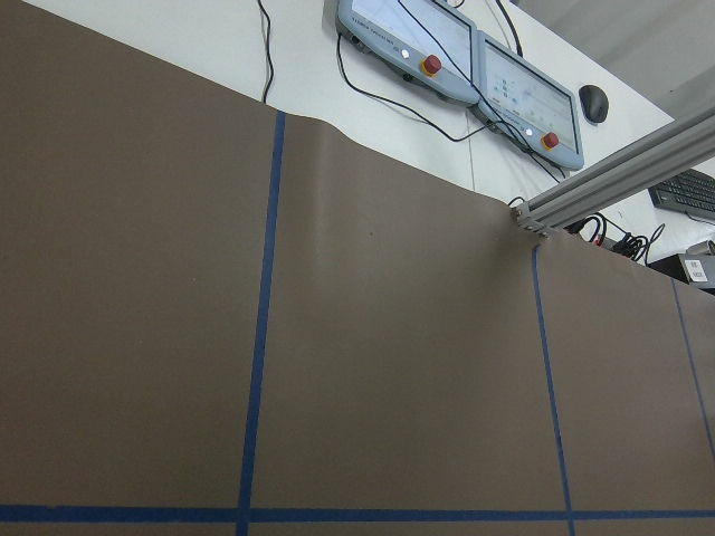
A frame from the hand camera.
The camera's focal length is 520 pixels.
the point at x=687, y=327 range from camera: 92.8 cm
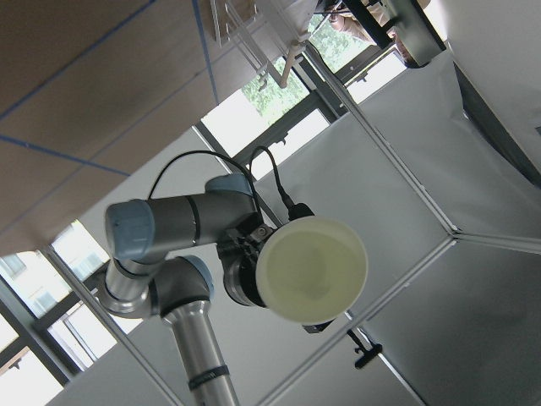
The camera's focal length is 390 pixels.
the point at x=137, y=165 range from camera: 131.4 cm
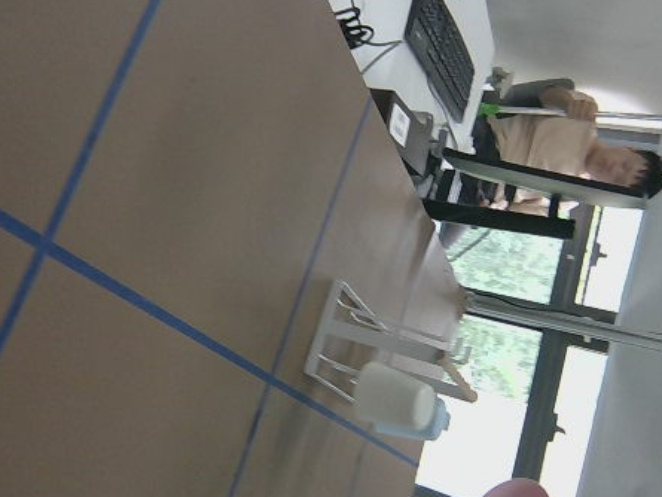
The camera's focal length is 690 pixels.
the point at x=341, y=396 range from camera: 103.1 cm
